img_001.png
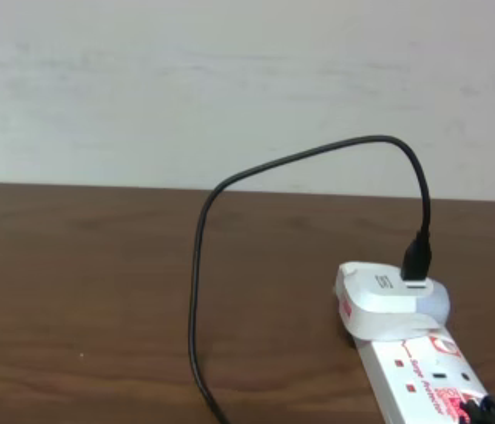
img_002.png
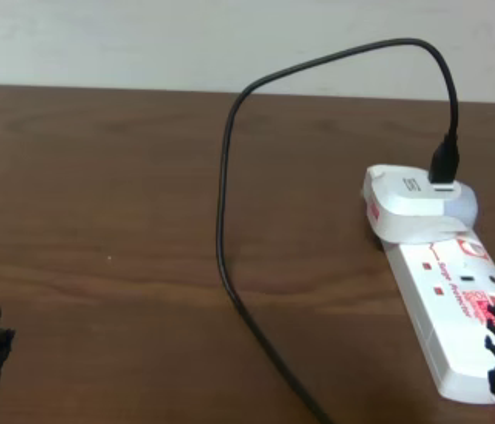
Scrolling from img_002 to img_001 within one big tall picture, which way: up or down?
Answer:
Up
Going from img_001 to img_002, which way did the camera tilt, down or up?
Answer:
Down
